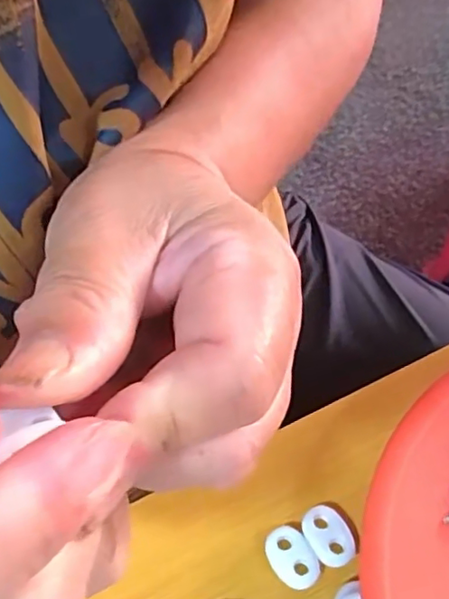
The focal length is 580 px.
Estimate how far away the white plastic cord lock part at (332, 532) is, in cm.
20.7
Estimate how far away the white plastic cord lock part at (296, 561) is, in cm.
20.4
